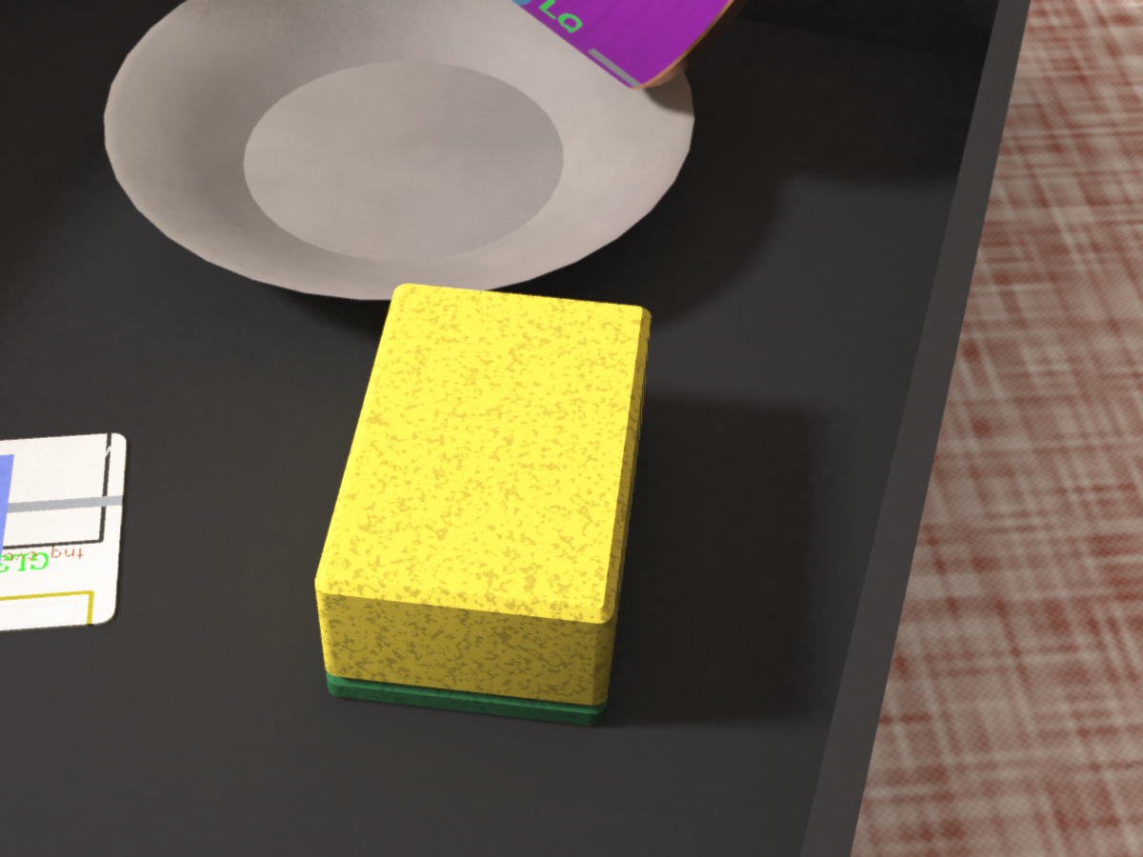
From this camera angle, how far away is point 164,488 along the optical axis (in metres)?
0.403

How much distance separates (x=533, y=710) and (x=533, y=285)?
0.426 feet

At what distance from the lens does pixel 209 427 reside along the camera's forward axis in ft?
1.364

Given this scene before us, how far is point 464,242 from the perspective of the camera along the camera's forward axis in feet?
1.497

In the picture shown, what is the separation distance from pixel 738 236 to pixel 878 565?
181mm

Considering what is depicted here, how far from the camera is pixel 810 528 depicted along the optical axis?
1.312 ft

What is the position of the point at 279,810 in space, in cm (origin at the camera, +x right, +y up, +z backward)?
(-5.6, -7.3, -34.8)

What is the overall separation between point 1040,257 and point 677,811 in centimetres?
19.6

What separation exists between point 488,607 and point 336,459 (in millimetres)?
85

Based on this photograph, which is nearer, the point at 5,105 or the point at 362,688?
the point at 362,688

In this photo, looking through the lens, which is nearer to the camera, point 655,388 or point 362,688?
point 362,688

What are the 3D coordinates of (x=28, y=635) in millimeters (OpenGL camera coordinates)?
(-112, -43, -374)

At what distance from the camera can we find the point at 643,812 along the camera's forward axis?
349 mm

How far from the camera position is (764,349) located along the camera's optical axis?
0.438 meters

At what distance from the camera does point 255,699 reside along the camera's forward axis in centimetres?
36.5

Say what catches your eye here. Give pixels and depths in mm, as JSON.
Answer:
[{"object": "plate", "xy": [385, 142], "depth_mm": 483}]

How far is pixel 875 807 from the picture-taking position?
0.355 m

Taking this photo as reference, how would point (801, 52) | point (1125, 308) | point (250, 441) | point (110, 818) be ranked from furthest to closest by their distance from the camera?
point (801, 52) > point (1125, 308) > point (250, 441) > point (110, 818)
